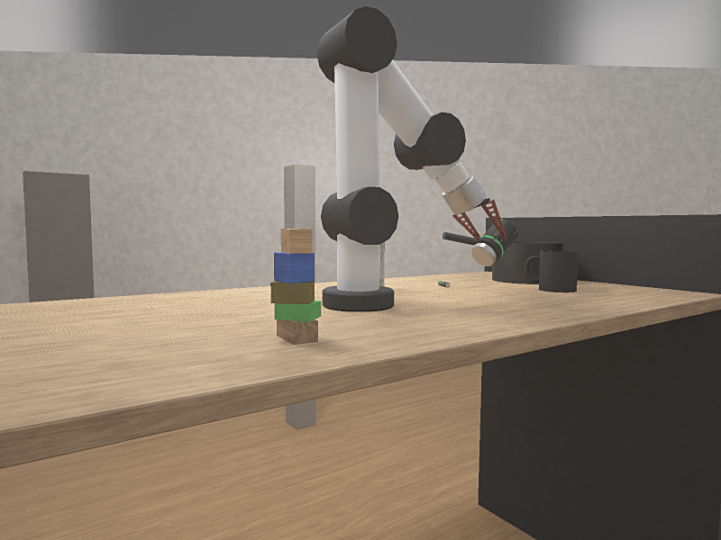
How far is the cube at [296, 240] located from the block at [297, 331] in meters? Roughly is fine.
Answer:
0.12 m.
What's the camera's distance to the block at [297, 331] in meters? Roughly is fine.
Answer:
0.66 m.
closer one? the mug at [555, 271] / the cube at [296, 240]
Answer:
The cube.
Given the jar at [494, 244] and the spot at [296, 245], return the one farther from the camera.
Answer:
The jar at [494, 244].
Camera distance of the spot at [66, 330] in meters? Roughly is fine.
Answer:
0.73 m.
